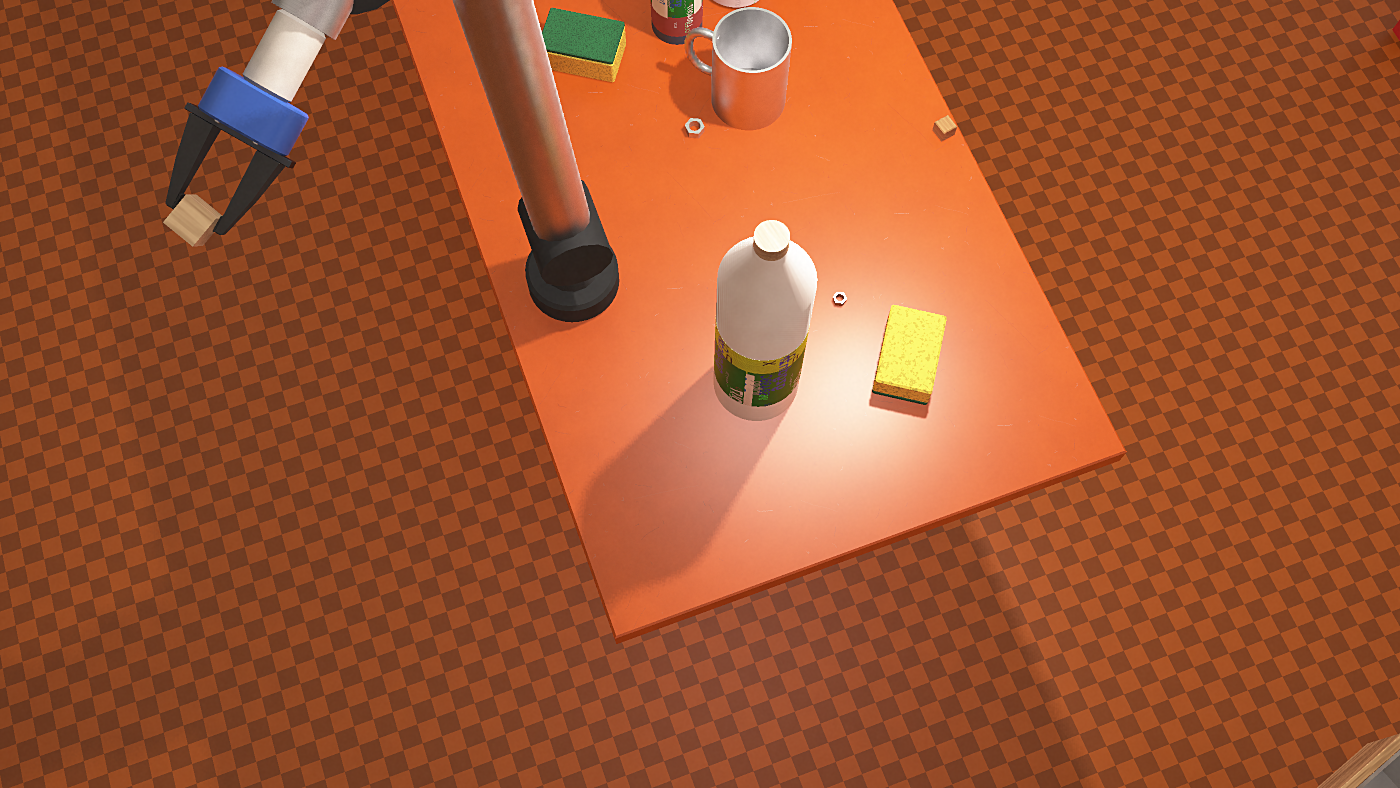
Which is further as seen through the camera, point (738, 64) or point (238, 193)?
point (738, 64)

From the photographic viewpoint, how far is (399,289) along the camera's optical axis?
2.350 meters

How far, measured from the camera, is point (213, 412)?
226.4cm

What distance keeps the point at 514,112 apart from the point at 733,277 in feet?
0.757

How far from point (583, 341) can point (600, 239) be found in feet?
0.474

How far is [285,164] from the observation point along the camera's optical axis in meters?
1.121

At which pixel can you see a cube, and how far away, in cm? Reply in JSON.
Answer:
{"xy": [944, 128], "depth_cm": 151.4}

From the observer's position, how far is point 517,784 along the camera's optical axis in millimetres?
2042

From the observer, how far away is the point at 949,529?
2.194 meters

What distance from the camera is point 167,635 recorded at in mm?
2124

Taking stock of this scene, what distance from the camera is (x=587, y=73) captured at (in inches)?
61.01

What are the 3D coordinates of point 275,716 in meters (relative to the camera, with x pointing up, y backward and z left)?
(-0.489, -2.078, 0.643)

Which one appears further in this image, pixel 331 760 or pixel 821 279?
pixel 331 760

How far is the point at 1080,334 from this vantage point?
232.5cm

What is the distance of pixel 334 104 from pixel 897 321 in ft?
4.786

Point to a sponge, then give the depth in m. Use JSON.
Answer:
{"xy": [584, 44], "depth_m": 1.527}

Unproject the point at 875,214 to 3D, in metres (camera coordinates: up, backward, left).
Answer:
(0.196, -1.494, -0.191)

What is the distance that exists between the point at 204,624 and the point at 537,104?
1.345 meters

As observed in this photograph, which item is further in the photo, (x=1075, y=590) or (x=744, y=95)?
(x=1075, y=590)
